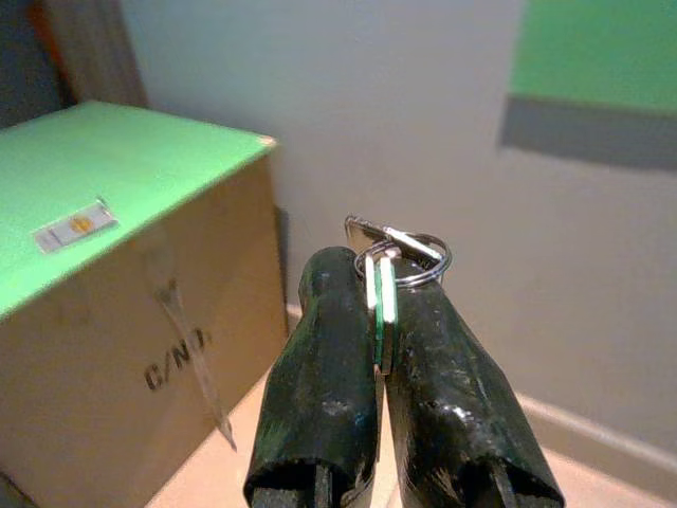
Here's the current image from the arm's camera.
Operator: Locate the keys with one point. It may not be in the frame, in which case answer "unknown".
Robot: [395, 259]
Operator: What is the distance between the camera and pixel [464, 366]? (Unit: m)
Robot: 0.061 m or so.
Operator: Report the depth value at pixel [554, 127]. (Unit: m)
Robot: I'd estimate 0.486 m.
